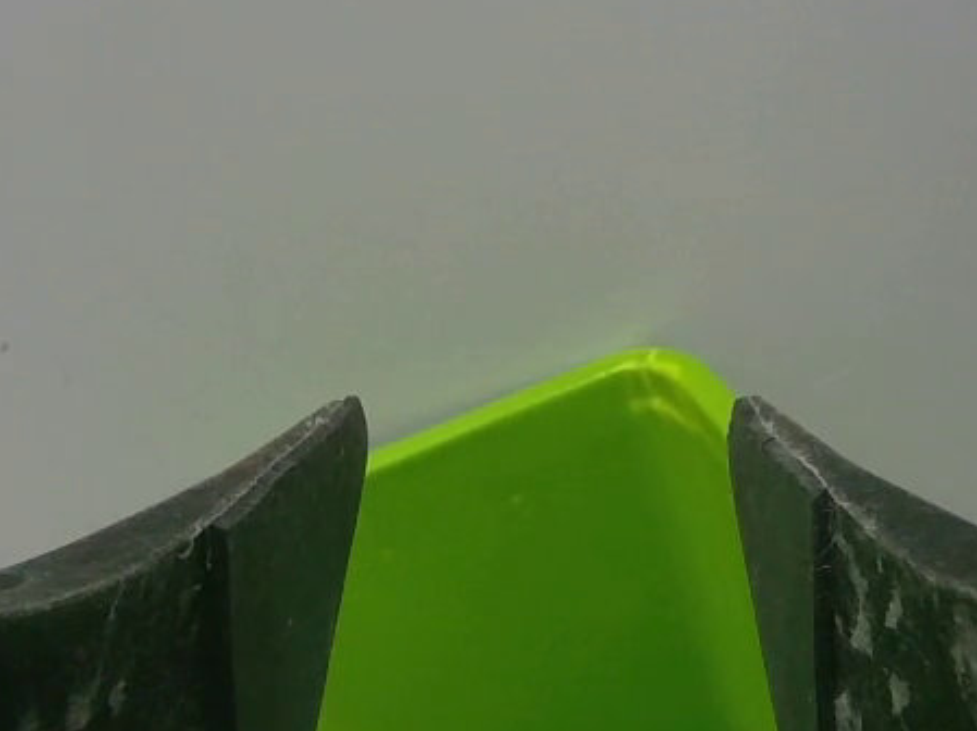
The fingertips would draw level with the bin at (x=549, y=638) after a forward move of nine centimetres.
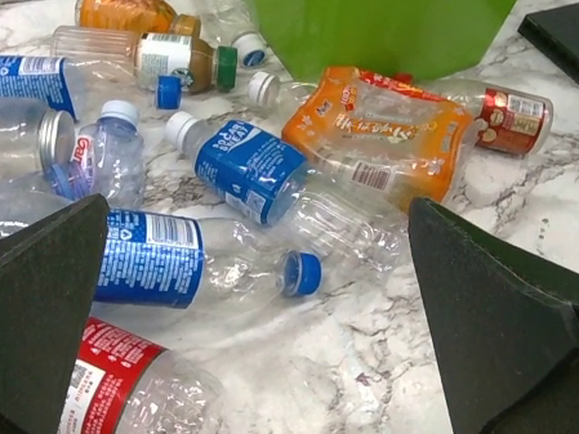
The fingertips would draw level with the blue-labelled bottle at (x=259, y=174) after a forward move of fourteen centimetres.
